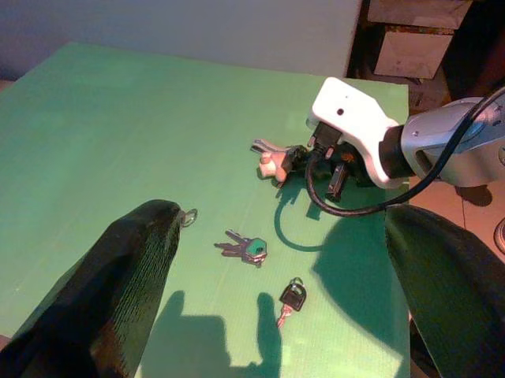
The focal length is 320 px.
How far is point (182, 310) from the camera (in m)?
0.28
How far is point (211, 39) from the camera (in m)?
0.50
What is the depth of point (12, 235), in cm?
32.9
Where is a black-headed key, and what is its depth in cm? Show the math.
Position in the image: (291, 298)
Edges: (278, 326), (301, 280)
Size in the image = √((301 - 278)² + (326 - 280)²) = 51 px
Physical size ≈ 4.7 cm
Distance from the camera = focal length × physical size / size in the image = 320 × 4.7 / 51 = 29.5 cm
